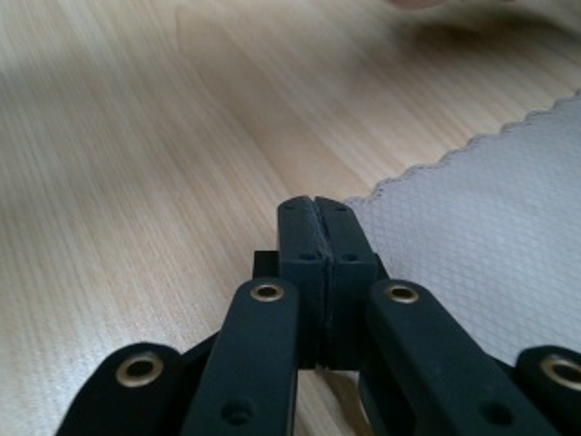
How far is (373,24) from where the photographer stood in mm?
182

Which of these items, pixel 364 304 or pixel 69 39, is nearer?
pixel 364 304

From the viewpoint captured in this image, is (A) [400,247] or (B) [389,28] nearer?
(A) [400,247]

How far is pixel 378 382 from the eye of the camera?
0.237ft

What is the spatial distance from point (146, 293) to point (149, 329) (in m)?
0.011

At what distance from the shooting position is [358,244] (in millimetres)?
83

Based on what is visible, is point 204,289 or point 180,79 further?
point 180,79

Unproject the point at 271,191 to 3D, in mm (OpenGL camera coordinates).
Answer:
(-6, 9, -132)

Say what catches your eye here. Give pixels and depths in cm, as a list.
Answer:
- cloth (531,198): 13.3 cm

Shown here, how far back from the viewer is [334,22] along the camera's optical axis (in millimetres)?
182

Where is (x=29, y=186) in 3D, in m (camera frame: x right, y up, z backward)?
(-0.089, 0.011, -0.131)

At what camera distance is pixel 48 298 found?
11.1cm

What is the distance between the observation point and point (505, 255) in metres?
0.121

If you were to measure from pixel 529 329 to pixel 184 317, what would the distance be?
0.095m

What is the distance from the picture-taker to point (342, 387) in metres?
0.087

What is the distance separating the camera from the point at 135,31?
0.176 metres

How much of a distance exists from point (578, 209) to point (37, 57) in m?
0.217

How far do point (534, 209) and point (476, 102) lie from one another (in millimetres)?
50
